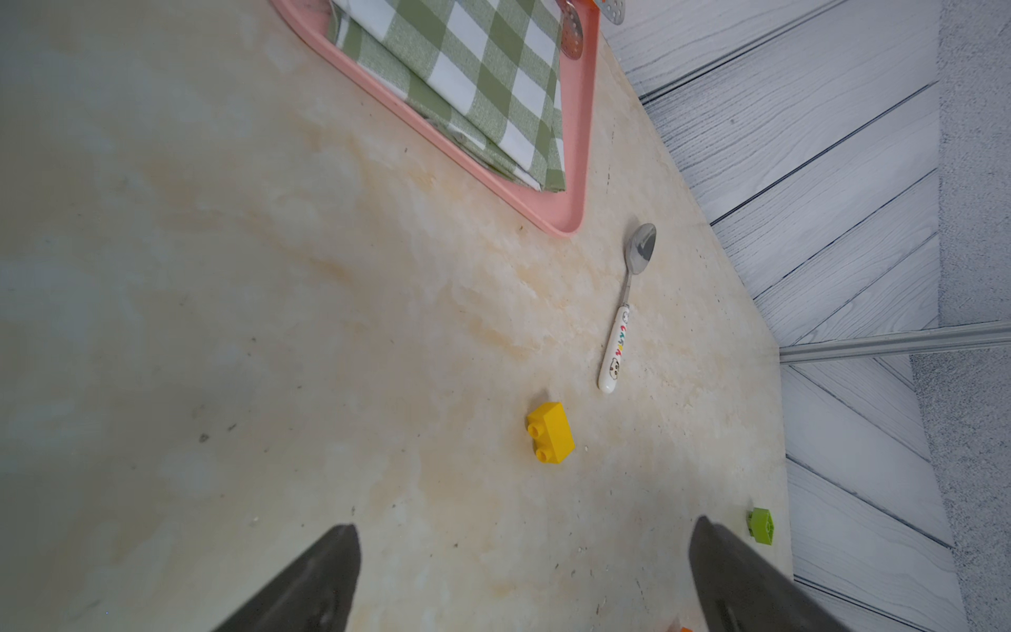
[INFO] the glossy yellow brick width estimate (metres): 0.026
